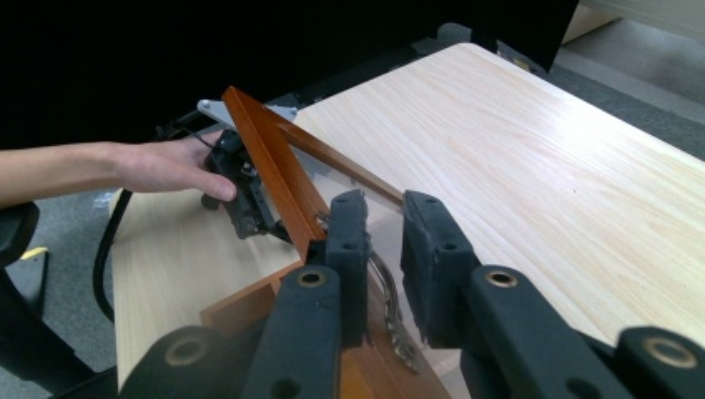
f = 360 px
The camera sees the point at x=453, y=37 at a depth of 68.2in.
The distance from the camera to the point at x=170, y=230 is 16.8in.
The point at x=238, y=243 has a depth from the camera of 15.7in.
Along the camera's viewing axis, the point at x=468, y=231 is 14.3in out.
